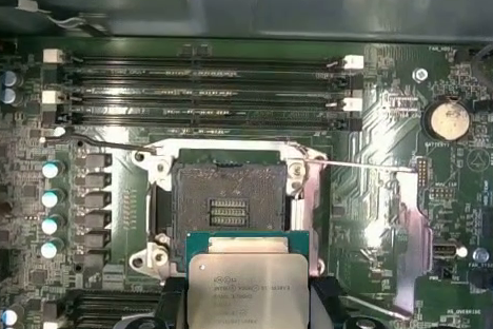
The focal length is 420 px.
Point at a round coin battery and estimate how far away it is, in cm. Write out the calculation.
Position in the image: (446, 120)
Edges: (430, 103), (463, 136)
Span in the image = sqrt((463 - 430)**2 + (136 - 103)**2) = 47 px
Physical span ~ 2.3 cm
Distance from the camera = focal length * physical span / span in the image = 420 * 2.3 / 47 = 20.6 cm
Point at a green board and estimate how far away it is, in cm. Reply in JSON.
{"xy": [377, 223], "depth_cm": 22.0}
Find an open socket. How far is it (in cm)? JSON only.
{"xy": [227, 199], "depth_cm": 21.8}
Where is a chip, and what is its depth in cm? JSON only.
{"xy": [249, 305], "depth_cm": 14.8}
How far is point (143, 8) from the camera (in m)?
0.173
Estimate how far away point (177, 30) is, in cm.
20.8
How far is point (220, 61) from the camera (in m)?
0.218
